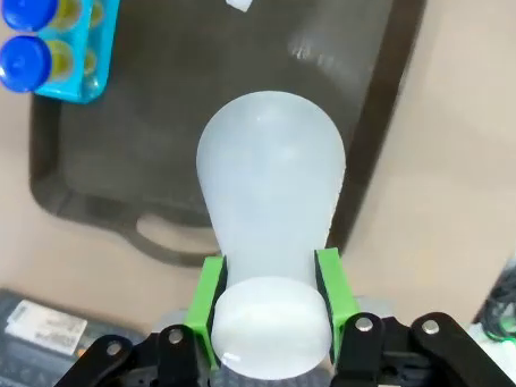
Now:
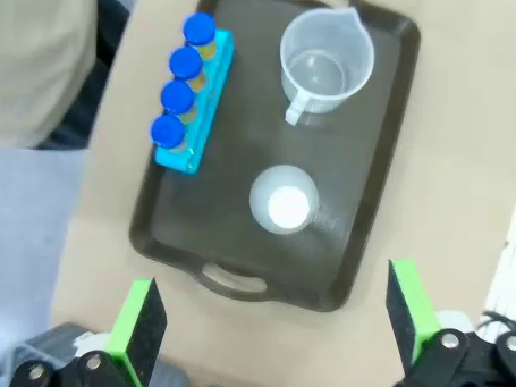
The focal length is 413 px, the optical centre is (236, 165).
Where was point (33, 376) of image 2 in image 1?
on the gripper
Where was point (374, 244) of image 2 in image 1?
[380, 172]
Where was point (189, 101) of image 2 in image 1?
[50, 3]
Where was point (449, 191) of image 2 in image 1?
[489, 97]
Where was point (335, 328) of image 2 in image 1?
hidden
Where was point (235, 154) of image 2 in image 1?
[161, 55]
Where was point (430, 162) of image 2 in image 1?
[465, 55]
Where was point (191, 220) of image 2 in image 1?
[112, 157]
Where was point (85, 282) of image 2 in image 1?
[5, 242]
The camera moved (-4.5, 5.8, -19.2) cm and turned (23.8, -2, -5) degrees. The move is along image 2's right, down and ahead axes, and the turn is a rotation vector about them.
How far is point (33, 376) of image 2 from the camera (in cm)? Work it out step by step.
Match in image 1: it moves with the camera, so can't triangulate
Depth ≈ 8.2 cm
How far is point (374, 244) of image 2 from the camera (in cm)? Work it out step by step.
Match in image 1: (380, 172)
Lens distortion: too large to triangulate
Depth ≈ 50.8 cm
